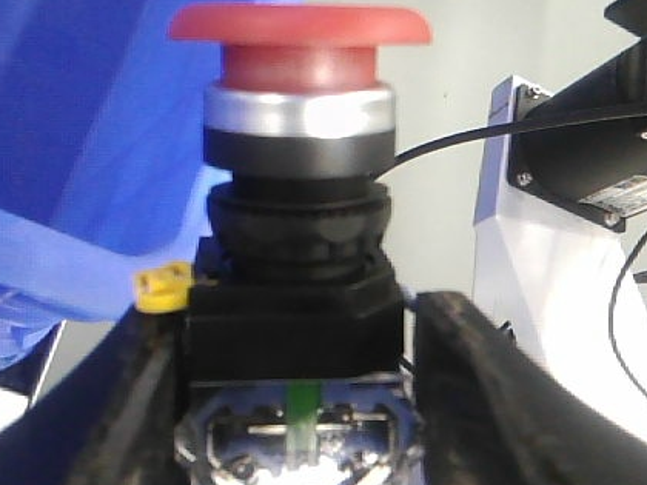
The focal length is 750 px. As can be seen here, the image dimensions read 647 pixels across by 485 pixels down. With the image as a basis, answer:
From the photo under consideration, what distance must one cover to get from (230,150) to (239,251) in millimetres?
15

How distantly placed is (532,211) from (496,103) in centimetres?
8.3

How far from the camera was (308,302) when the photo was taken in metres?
0.106

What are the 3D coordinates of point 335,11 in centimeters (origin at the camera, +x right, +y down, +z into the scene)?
(0.1, -2.9, 9.4)

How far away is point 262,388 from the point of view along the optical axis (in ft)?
0.362

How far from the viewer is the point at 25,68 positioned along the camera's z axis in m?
0.332

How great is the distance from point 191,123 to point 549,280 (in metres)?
0.336

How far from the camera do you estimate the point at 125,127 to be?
29.6 cm

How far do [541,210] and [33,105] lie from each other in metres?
0.327

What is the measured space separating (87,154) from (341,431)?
25.2cm

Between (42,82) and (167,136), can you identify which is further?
(42,82)

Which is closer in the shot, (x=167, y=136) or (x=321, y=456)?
(x=321, y=456)

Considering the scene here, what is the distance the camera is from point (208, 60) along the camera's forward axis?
23.4 centimetres

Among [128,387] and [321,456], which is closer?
[128,387]

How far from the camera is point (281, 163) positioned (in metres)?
0.100

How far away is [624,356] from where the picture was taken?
0.501 meters

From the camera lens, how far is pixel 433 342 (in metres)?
0.109

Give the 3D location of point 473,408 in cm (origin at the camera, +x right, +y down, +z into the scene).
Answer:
(1.8, 2.0, 9.5)

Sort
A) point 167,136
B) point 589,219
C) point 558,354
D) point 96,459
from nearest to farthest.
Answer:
point 96,459
point 167,136
point 558,354
point 589,219

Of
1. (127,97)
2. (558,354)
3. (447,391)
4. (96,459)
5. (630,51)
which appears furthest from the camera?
(558,354)

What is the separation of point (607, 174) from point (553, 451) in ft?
1.358

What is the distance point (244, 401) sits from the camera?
0.363ft

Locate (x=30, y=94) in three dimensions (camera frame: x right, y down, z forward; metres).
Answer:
(-0.131, -0.066, 0.330)
